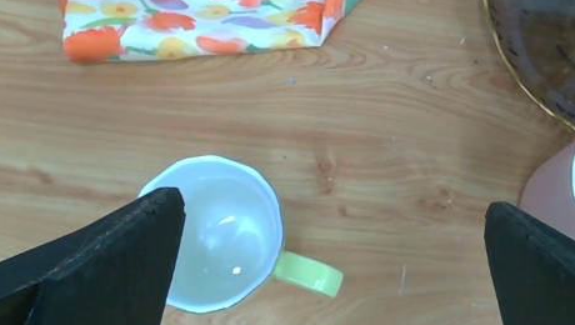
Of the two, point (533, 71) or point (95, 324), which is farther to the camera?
point (533, 71)

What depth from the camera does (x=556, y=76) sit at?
0.417 metres

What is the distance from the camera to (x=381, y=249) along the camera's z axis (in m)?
0.396

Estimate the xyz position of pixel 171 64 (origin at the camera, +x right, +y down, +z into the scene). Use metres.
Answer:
(-0.091, -0.079, 0.439)

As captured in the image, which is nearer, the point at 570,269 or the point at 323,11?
the point at 570,269

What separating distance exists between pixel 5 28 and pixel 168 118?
157mm

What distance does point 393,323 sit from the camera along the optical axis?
383 mm

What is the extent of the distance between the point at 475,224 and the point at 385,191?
72 mm

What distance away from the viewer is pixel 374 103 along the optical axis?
424 millimetres

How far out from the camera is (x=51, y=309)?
0.086 metres

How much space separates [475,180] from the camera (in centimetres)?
40.5

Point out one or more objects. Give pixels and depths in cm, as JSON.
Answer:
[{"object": "green mug", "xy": [223, 233], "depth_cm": 39.5}]

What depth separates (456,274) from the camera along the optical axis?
38.9 centimetres

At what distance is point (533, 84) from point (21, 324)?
15.74 inches

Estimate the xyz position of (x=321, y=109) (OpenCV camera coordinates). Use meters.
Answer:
(0.028, -0.042, 0.425)

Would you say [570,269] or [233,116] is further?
[233,116]

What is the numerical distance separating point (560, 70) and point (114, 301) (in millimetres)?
415

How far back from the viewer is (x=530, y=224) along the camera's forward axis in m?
0.115
